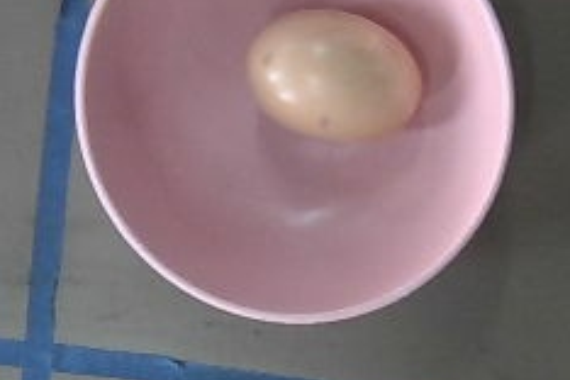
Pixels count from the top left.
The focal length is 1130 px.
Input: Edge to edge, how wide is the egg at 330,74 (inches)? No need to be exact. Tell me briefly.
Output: The physical width of the egg at 330,74 comes out to 2 in.
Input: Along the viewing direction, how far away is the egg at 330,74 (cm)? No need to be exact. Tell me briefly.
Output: Looking through the camera, the egg at 330,74 is about 36 cm away.
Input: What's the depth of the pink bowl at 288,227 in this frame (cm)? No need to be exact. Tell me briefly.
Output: From the viewpoint of this photo, the pink bowl at 288,227 is 40 cm away.
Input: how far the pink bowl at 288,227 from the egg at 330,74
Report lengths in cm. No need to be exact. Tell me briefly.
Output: The distance of the pink bowl at 288,227 from the egg at 330,74 is about 6 cm.
